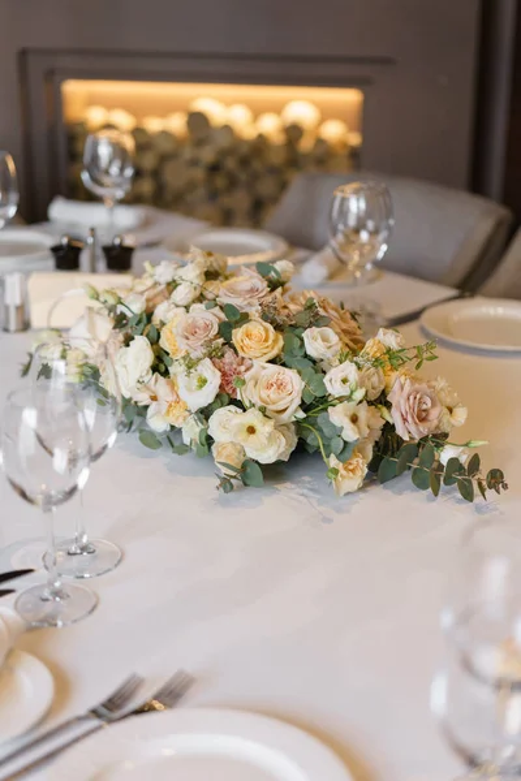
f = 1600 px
Prompt: how about the white dinner plate at <241, 245>, is it farther than 4m from the camera
Yes or no?
Response: no

Prompt: What's the depth of the wine glass at <100, 427> in this frame? In m, please.
Response: around 1.6m

Prompt: Of the dinner knife at <423, 309> and the floral centerpiece, which lies nearer to the camera?
Response: the floral centerpiece

Prompt: Does the spot at pixel <180, 61> appear deeper in the image than the spot at pixel <291, 546>? Yes or no?
Response: yes

Prompt: Could you estimate how far the spot at pixel <397, 438> is from the camera? In m, please.
Response: around 1.8m

